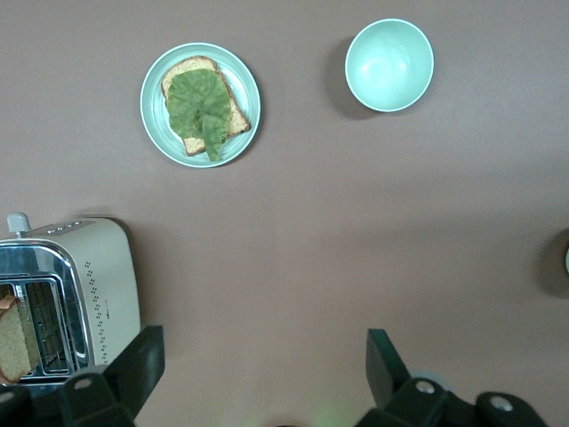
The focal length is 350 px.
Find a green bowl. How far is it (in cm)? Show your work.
Position in the image: (389, 60)
Endpoints: (389, 19), (389, 111)
Apparent size = 111 - 19 = 92 px
Actual size ≈ 13.5 cm
Distance from the camera = focal length × actual size / apparent size = 350 × 13.5 / 92 = 51.4 cm
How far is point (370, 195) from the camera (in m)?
0.612
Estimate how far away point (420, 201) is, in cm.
61.4
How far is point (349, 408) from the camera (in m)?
0.693
